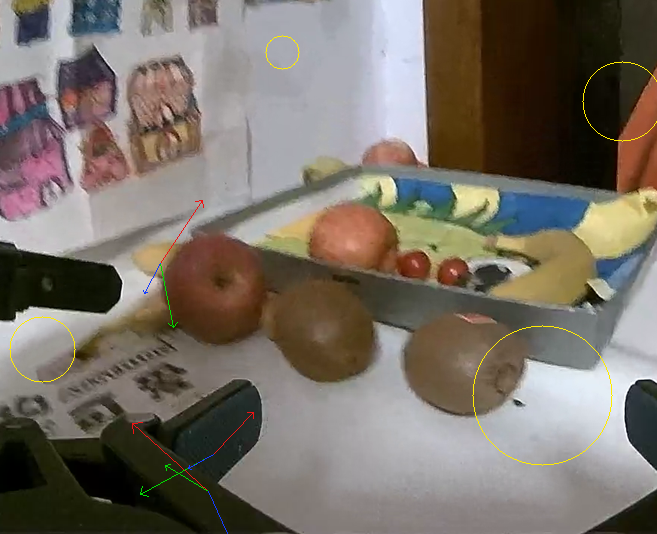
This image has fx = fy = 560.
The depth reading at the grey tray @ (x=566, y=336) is 28.0 centimeters.
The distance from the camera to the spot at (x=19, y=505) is 6.3 centimeters.
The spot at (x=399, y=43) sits 67.5 centimeters from the camera.
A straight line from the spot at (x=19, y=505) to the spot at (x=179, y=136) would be 49.6 centimeters long.
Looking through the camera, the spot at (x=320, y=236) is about 38.9 centimeters away.
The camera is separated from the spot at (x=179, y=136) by 52.3 centimeters.
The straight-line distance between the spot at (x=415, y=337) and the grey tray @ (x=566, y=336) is 8.2 centimeters.
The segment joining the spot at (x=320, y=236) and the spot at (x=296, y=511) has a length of 20.6 centimeters.
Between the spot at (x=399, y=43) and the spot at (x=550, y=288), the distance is 46.0 centimeters.
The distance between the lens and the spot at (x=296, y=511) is 22.6 centimeters.
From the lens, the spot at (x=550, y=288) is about 33.0 centimeters away.
